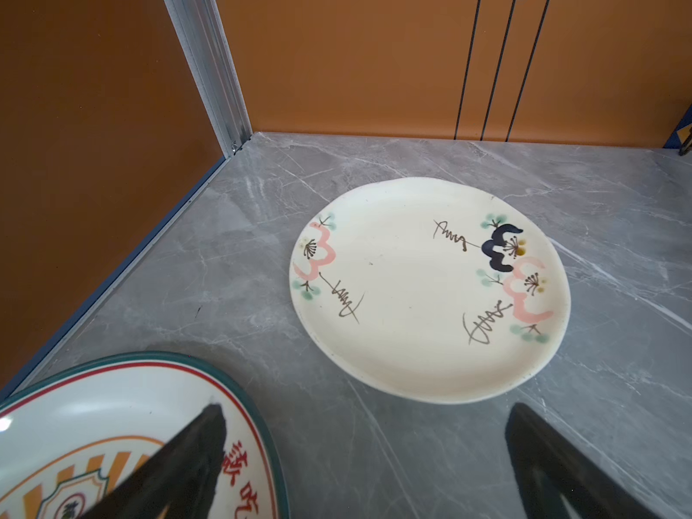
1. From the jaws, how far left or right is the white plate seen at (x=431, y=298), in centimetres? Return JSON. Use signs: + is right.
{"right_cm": 4.5}
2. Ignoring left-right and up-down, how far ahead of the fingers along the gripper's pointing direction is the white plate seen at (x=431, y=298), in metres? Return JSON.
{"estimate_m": 0.113}
